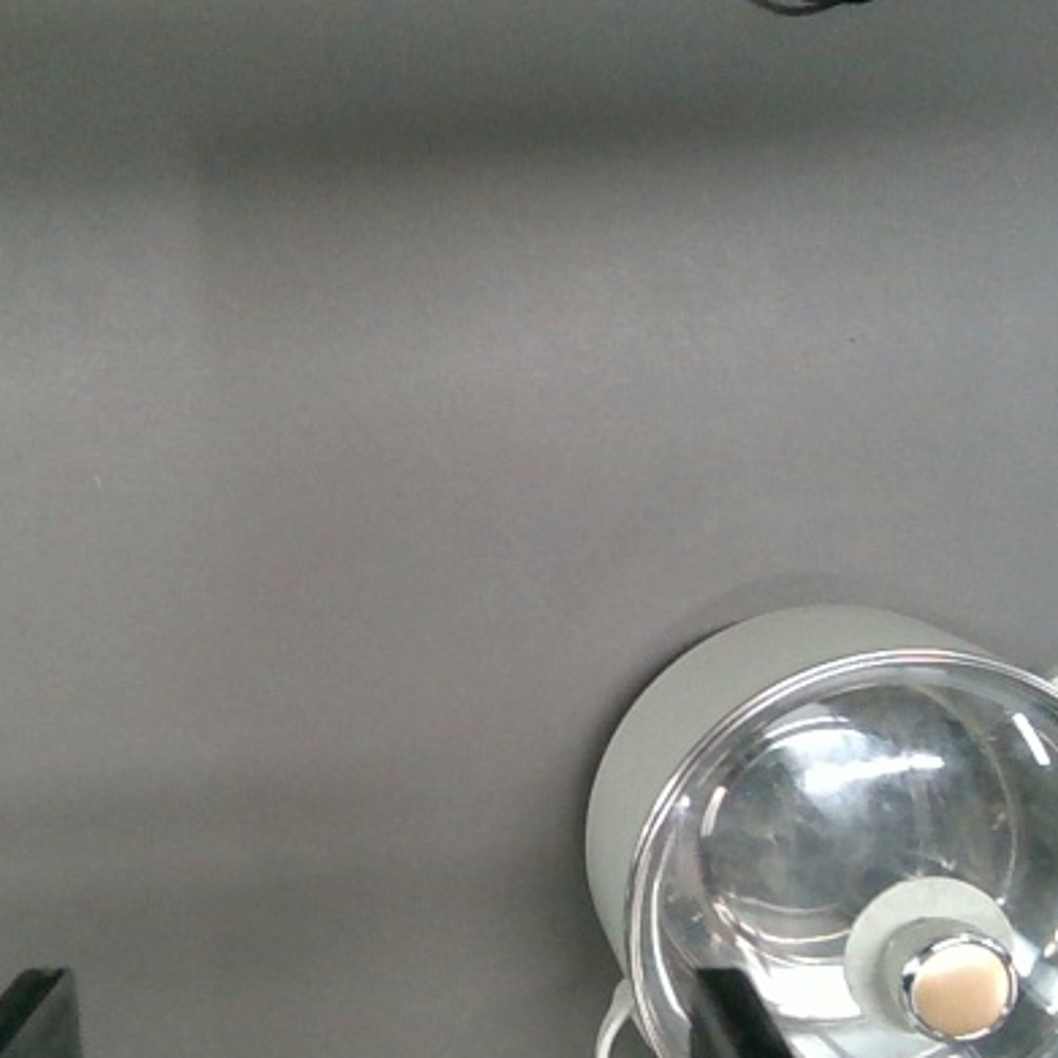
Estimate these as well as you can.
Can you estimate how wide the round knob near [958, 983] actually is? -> 44 mm
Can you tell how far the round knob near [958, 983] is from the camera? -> 404 mm
